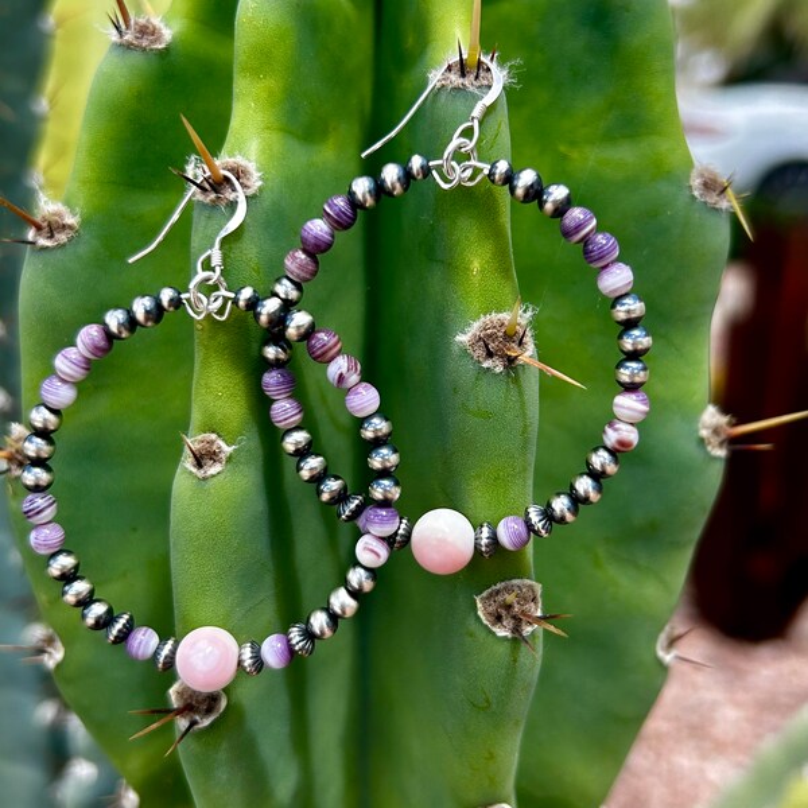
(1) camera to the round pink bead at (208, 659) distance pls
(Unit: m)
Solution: Depth: 0.20 metres.
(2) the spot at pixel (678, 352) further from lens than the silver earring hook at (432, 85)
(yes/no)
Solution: Yes
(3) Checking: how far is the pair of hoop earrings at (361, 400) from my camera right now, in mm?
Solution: Close to 207 millimetres.
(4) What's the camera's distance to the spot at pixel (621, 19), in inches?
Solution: The depth is 8 inches.
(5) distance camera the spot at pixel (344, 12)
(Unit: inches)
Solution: 8 inches or so.
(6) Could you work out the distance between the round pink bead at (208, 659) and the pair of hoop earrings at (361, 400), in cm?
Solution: I get 4 centimetres.
